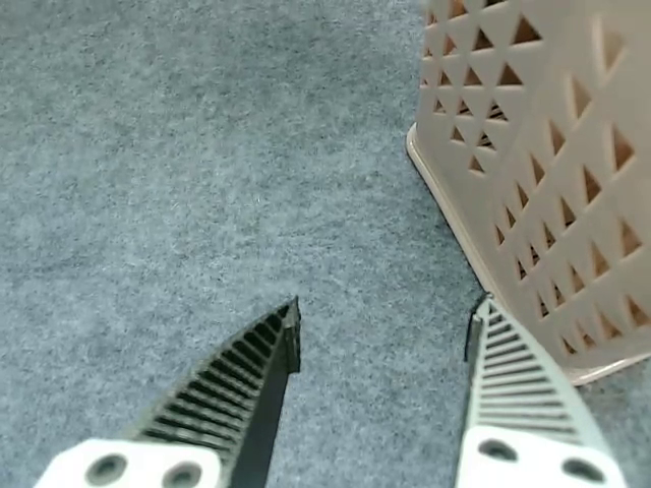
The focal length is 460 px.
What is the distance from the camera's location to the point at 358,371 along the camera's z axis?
19.5 centimetres

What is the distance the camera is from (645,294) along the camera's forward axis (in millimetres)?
105

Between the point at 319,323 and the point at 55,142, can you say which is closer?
the point at 319,323

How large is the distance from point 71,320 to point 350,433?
14.0 cm

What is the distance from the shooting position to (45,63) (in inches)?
11.39

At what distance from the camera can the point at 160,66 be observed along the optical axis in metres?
0.28

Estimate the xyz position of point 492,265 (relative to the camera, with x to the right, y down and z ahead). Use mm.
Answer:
(69, 9, 189)

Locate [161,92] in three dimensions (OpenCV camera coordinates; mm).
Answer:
(-96, -89, 270)

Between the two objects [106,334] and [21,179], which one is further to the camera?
[21,179]

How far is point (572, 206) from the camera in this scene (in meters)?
0.12

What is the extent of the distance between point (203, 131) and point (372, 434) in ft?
0.58

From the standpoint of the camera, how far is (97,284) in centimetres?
22.4

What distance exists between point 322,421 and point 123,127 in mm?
194

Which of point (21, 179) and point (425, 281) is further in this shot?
point (21, 179)

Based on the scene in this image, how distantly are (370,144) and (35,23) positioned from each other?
246mm

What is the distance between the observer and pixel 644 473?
0.547 feet

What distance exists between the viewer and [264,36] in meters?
0.28

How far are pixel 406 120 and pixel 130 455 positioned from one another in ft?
0.69

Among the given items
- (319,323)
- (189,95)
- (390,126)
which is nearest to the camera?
(319,323)

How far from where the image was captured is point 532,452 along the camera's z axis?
0.230 feet

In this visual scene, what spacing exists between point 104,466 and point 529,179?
0.417 ft

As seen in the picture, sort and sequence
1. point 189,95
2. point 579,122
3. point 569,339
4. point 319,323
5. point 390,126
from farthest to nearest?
point 189,95
point 390,126
point 319,323
point 569,339
point 579,122

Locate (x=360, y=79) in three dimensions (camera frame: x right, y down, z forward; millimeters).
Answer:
(20, -92, 259)
